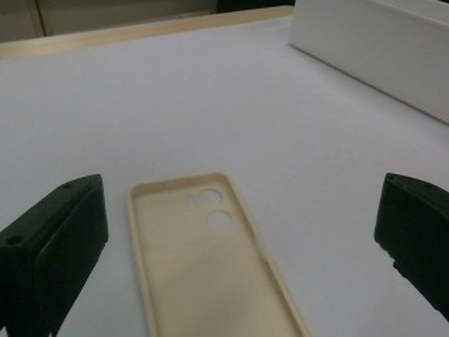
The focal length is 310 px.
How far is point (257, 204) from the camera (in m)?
0.234
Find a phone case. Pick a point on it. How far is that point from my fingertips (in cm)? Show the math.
Where the fingertips would meet: pixel (235, 188), depth ≈ 11.4 cm
Phone case: pixel (213, 259), depth ≈ 19.7 cm
Ahead = object depth − fingertip depth = 19.7 − 11.4 = 8.3 cm
Right of the fingertips ≈ -0.7 cm
Down from the fingertips ≈ 5.1 cm
Total distance = √(ahead² + right² + down²) = √(8.3² + (-0.7)² + 5.1²) = 9.8 cm
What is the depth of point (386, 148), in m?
0.309
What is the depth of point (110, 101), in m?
0.308
